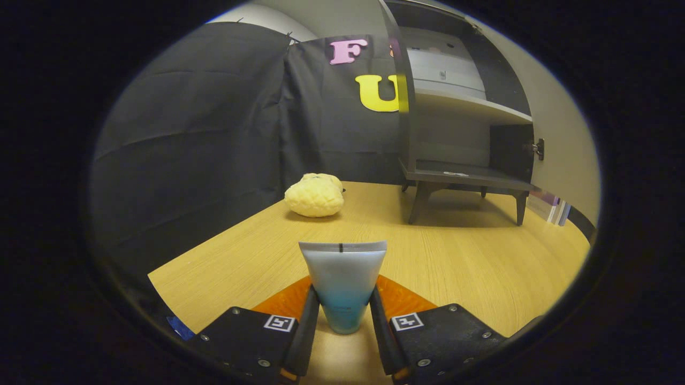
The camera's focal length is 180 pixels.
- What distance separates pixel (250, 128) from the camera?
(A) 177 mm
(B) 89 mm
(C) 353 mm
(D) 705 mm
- D
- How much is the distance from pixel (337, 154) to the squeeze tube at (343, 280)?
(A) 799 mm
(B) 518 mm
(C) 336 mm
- A
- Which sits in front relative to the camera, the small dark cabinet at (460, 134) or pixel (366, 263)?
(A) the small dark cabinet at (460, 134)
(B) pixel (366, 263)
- B
